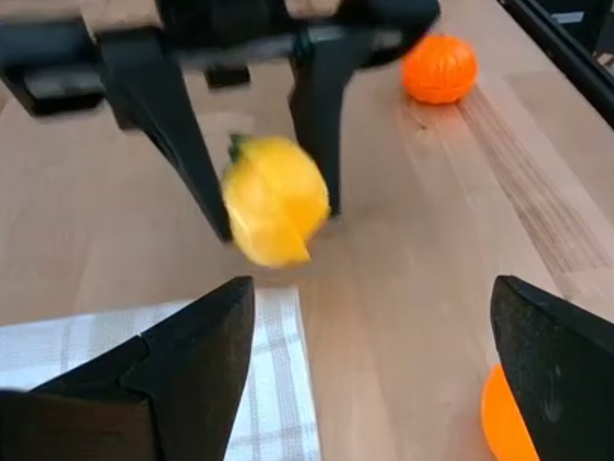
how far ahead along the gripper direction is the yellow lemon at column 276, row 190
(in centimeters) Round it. ~8 cm
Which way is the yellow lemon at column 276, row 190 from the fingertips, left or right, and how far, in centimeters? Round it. left: 3 cm
